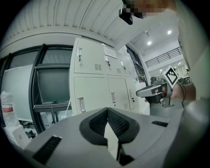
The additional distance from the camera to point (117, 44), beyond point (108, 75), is 0.91 meters.
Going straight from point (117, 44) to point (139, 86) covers 1.56 meters.
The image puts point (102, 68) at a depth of 0.48 meters.
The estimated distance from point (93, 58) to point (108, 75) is 0.23 meters.
